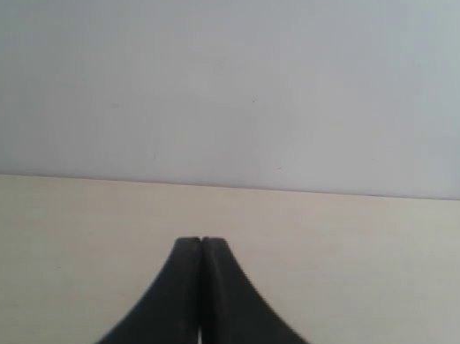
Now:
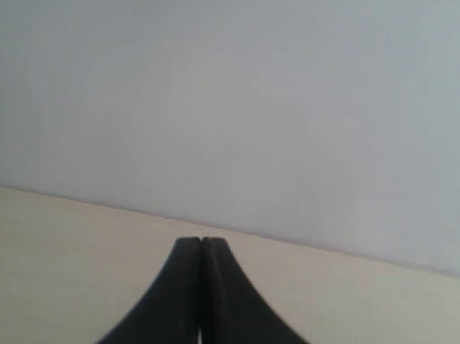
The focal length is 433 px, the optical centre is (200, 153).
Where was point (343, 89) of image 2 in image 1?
[268, 29]
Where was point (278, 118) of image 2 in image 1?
[207, 66]
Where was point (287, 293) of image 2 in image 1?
[233, 236]
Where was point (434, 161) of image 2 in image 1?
[361, 92]
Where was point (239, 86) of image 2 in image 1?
[163, 35]
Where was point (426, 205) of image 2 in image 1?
[357, 136]
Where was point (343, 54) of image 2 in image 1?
out of view
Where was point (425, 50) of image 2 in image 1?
out of view
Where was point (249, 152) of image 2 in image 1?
[182, 103]
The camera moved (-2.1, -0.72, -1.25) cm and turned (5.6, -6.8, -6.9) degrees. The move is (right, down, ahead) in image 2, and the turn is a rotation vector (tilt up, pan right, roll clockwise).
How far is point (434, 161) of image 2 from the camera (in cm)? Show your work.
Match in image 1: (361, 92)
Lens distortion: small
Corrected for the turn = (361, 92) rotated by (-5.6, 6.8, 6.9) degrees = (425, 156)
Disparity in x = 425 - 434 = -9 px, too small to triangulate
Depth by eye ≈ 75.8 cm
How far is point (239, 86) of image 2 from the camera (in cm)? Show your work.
Match in image 1: (163, 35)
Lens distortion: small
Corrected for the turn = (163, 35) rotated by (-5.6, 6.8, 6.9) degrees = (226, 79)
Disparity in x = 226 - 239 = -13 px
Pixels from centre = 226 - 200 = 26 px
Depth = (focal length · move right - pixels from centre · move ahead) / disparity = (433 · (-2.1) - 26 · (-1.25)) / (-13) = (-909.3 - (-32.5)) / (-13) = -876.8 / (-13) = 67.4 cm
